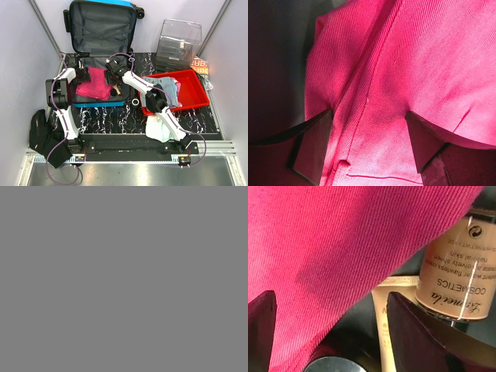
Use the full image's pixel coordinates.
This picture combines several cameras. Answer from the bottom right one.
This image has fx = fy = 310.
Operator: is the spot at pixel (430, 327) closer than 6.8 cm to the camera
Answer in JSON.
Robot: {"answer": false}
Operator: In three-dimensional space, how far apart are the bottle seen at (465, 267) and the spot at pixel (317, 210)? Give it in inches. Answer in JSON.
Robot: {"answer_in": 2.9}
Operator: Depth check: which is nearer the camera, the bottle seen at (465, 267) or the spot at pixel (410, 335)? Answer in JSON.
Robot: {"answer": "spot at pixel (410, 335)"}
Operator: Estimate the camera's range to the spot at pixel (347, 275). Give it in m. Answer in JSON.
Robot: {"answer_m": 0.147}
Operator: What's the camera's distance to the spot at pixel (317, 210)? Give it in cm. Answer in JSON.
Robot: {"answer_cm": 14.8}
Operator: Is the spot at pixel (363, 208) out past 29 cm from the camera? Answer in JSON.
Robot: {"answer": false}
